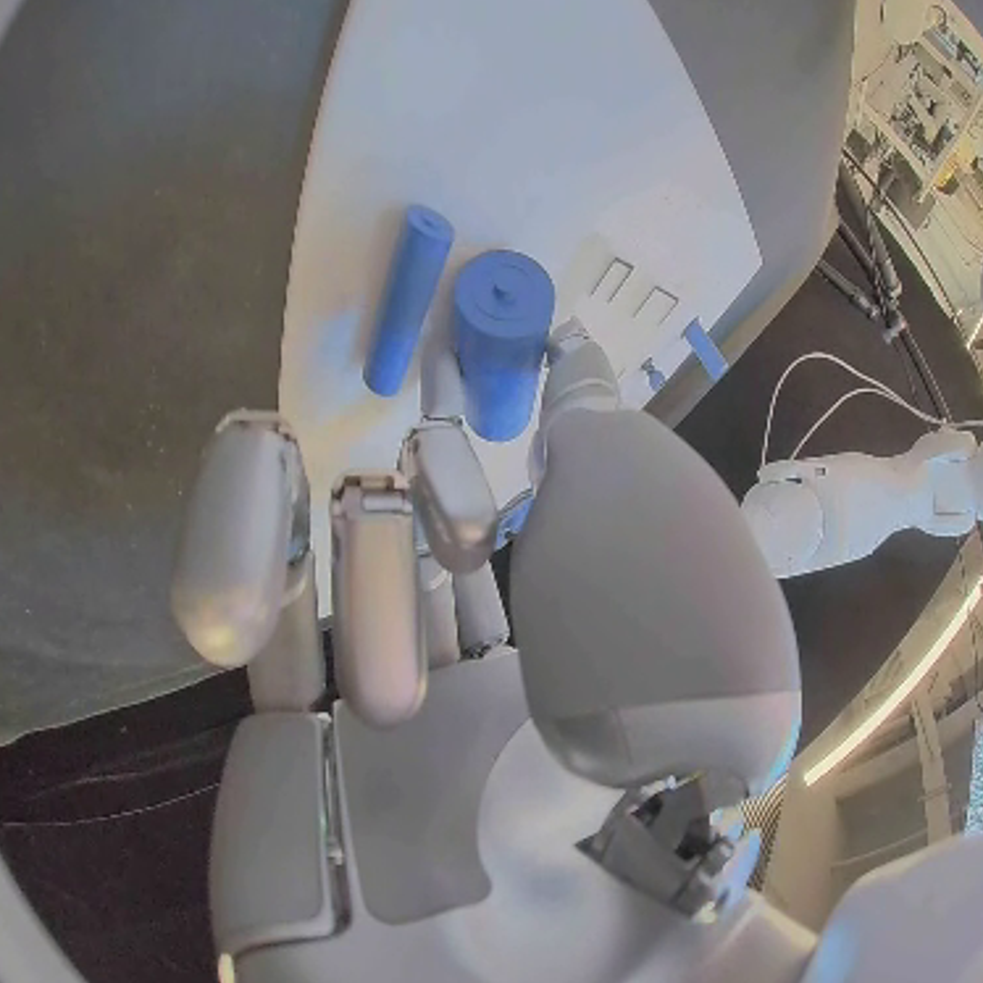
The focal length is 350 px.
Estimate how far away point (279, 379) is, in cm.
9.9
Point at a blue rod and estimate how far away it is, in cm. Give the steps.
Pixel: (408, 295)
Endpoints: (374, 393), (435, 211)
Span in the image = √((435 − 374)² + (393 − 211)²) = 192 px
True span ≈ 5.0 cm
Distance from the camera = focal length × true span ÷ span in the image = 350 × 5.0 ÷ 192 = 9.1 cm
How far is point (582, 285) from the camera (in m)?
0.16
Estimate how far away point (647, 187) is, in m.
0.13
